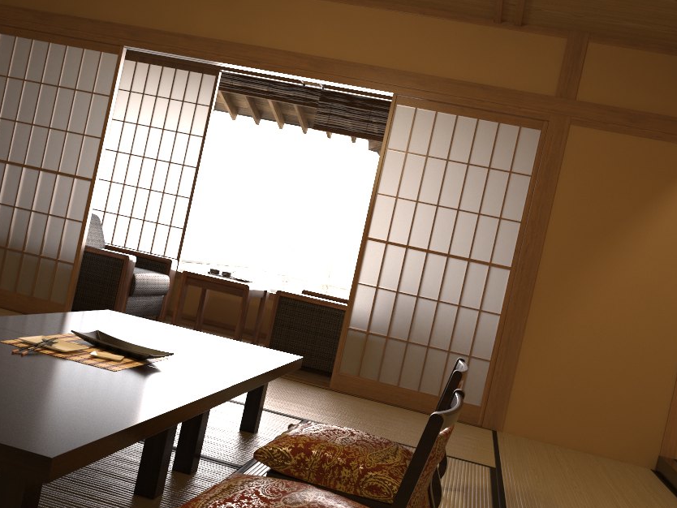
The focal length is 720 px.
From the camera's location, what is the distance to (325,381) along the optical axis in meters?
4.84

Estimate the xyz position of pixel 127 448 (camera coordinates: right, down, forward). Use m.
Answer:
(-0.77, 0.71, 2.62)

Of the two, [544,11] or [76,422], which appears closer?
[76,422]

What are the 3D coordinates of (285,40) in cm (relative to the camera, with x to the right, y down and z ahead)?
(-35, -140, 477)

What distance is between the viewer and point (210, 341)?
3208mm

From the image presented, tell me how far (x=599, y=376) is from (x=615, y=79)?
1.80 m

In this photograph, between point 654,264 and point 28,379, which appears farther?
point 654,264

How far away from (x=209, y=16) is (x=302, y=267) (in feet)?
26.3

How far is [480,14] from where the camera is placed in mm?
4476

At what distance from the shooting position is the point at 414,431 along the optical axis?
3.89m

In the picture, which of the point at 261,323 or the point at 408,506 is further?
the point at 261,323

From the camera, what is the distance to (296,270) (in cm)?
1269

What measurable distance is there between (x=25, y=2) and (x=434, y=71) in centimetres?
291

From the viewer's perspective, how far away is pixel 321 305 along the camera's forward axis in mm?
5002

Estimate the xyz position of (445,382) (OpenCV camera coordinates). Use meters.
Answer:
(1.08, 1.30, 7.23)

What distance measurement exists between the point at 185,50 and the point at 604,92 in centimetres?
272

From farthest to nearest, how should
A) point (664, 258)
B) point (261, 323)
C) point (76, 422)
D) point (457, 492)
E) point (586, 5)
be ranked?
point (261, 323), point (664, 258), point (586, 5), point (457, 492), point (76, 422)

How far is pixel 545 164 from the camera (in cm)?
440

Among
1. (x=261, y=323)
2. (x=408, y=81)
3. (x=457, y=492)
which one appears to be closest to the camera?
(x=457, y=492)

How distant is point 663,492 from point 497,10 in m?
2.87

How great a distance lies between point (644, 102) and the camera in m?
4.32

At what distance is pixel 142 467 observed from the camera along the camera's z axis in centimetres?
220

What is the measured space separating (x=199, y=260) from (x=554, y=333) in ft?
21.8
